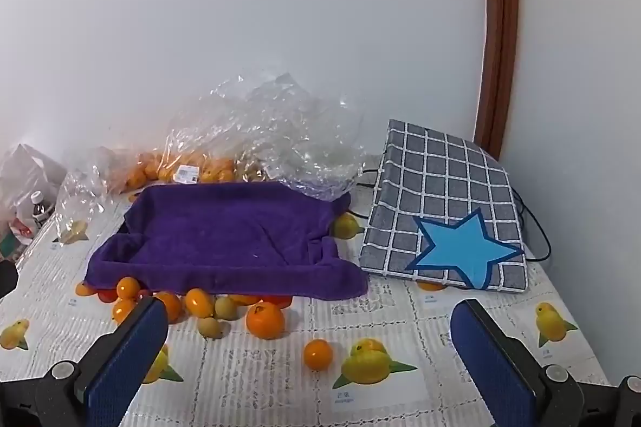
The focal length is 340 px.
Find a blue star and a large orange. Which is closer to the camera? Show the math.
Blue star: pixel (464, 247), depth ≈ 43.1 cm
Large orange: pixel (265, 321), depth ≈ 34.5 cm
Compare the depths: 34.5 < 43.1
Closer to the camera: large orange
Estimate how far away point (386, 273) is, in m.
0.417
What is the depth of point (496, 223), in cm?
45.6
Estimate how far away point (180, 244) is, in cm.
48.9
